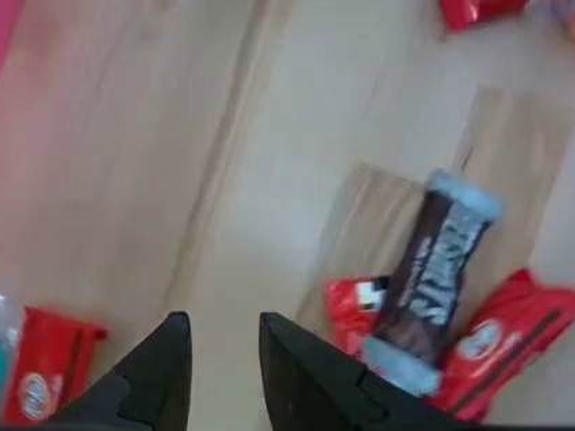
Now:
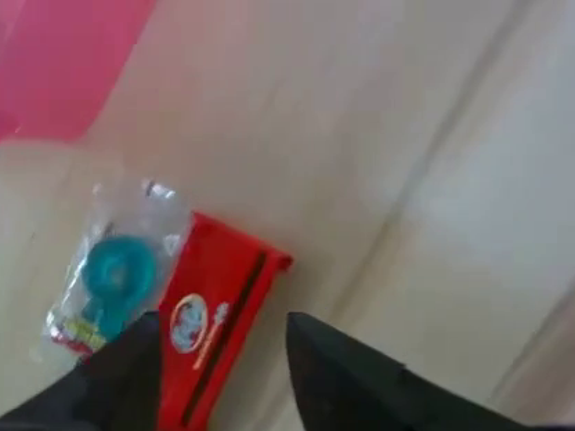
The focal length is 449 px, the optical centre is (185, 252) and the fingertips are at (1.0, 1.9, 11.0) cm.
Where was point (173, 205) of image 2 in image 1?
[7, 304]
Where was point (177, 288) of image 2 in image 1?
[21, 370]
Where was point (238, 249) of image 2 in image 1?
[61, 331]
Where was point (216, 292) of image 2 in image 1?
[50, 368]
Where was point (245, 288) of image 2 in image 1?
[71, 361]
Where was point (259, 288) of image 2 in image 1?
[82, 359]
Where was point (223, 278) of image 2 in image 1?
[54, 356]
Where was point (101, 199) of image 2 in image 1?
out of view
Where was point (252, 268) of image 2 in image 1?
[74, 345]
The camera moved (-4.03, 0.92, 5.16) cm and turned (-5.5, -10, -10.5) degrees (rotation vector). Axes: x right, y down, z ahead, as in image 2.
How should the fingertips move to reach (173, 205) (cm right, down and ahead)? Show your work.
Same point in image 1: (7, 304)
Lens distortion: small
With the camera's turn undone = (7, 304) rotated by (5.5, 10, 10.5) degrees = (91, 235)
Parallax in x = 91 - 173 = -82 px
Pixels from centre = 91 - 185 = -94 px
Depth = (focal length * move right - pixels from centre * move ahead) / parallax = (449 * (-4.03) - (-94) * 5.16) / (-82) = (-1809.47 - (-485.04)) / (-82) = -1324.43 / (-82) = 16.2 cm
Right of the camera = (x - centre x) * depth / focal length = (173 - 185) * 16.2 / 449 = -0.4 cm
Down from the camera = (y - centre y) * depth / focal length = (205 - 252) * 16.2 / 449 = -1.7 cm
Offset = (right, down, depth) - fingertips = (-0.4, -1.7, 16.2) - (1.0, 1.9, 11.0) = (-1.4, -3.6, 5.2) cm
Is that point where the fingertips would close? no
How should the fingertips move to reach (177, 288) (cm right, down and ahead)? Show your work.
Same point in image 1: (21, 370)
Lens distortion: small
With the camera's turn undone = (21, 370) rotated by (5.5, 10, 10.5) degrees = (94, 298)
Parallax in x = 94 - 177 = -83 px
Pixels from centre = 94 - 185 = -91 px
Depth = (focal length * move right - pixels from centre * move ahead) / parallax = (449 * (-4.03) - (-91) * 5.16) / (-83) = (-1809.47 - (-469.56)) / (-83) = -1339.91 / (-83) = 16.1 cm
Right of the camera = (x - centre x) * depth / focal length = (177 - 185) * 16.1 / 449 = -0.3 cm
Down from the camera = (y - centre y) * depth / focal length = (288 - 252) * 16.1 / 449 = 1.3 cm
Offset = (right, down, depth) - fingertips = (-0.3, 1.3, 16.1) - (1.0, 1.9, 11.0) = (-1.3, -0.6, 5.1) cm
Is that point where the fingertips would close? no
